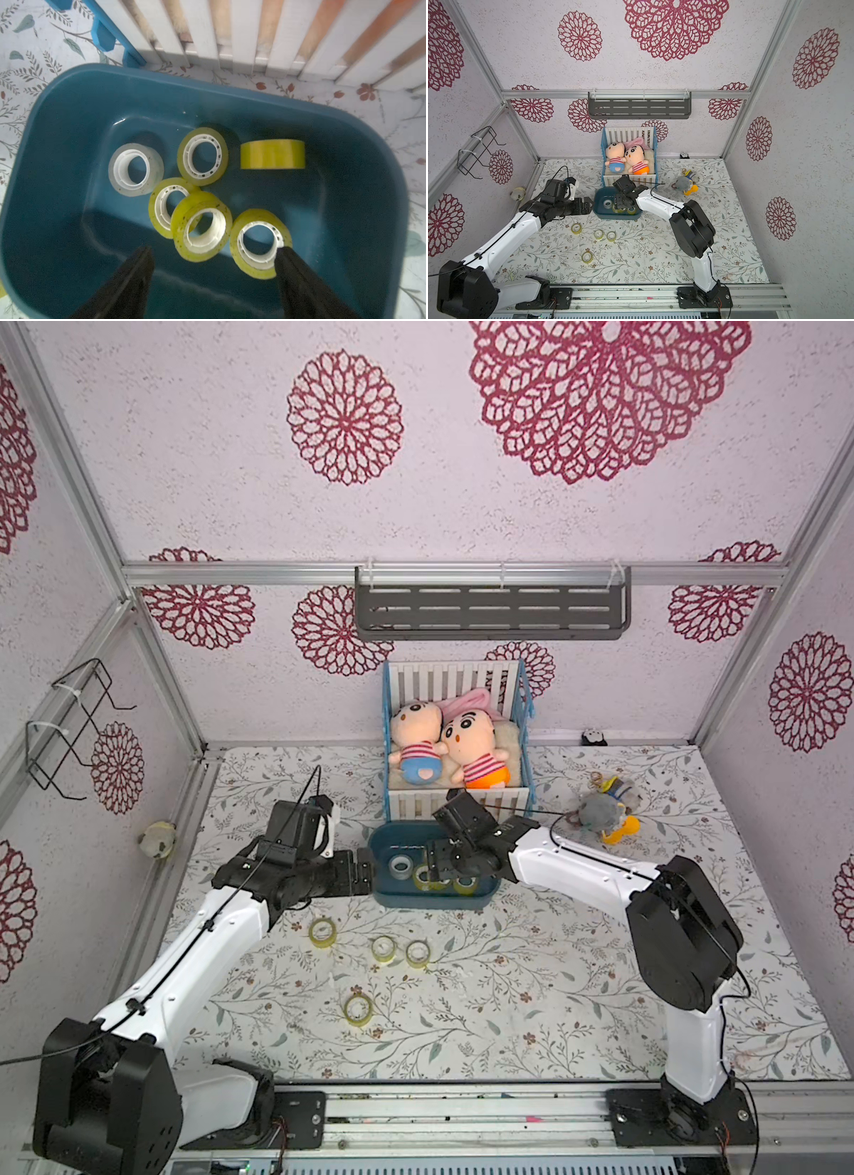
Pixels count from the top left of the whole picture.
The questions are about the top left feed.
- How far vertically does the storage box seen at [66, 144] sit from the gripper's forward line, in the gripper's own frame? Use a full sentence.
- From the hand camera's perspective, the storage box seen at [66, 144] is offset from the gripper centerline by 2.8 centimeters up.
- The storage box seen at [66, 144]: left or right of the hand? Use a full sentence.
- Compared with the jaws, the storage box seen at [66, 144] is off to the left.
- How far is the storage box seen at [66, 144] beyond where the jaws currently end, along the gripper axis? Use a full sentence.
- Only counting the approach direction, the storage box seen at [66, 144] is forward of the fingertip plane by 7.9 centimeters.
